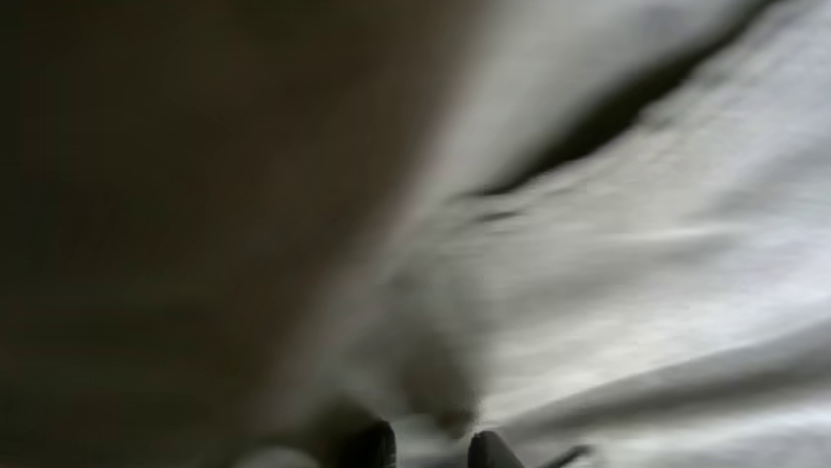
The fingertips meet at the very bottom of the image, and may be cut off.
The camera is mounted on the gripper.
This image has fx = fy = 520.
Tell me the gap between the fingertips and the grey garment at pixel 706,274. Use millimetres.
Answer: 65 mm
